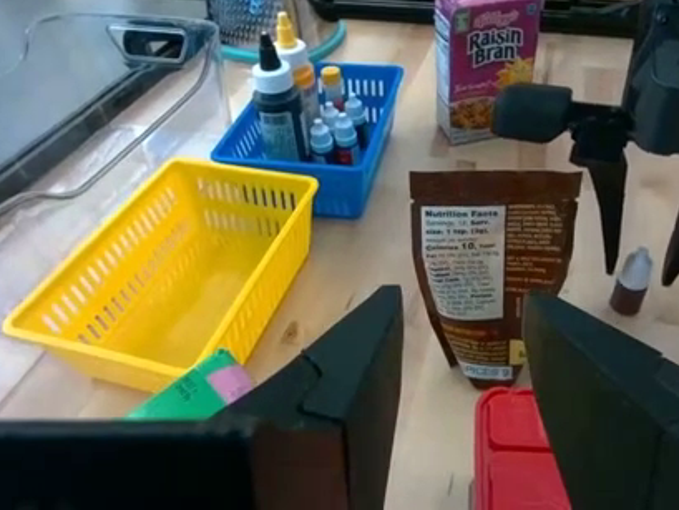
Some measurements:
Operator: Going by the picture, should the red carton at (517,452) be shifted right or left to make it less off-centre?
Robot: left
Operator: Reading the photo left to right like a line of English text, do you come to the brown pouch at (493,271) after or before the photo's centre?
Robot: after
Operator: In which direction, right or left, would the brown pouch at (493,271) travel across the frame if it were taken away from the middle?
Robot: right
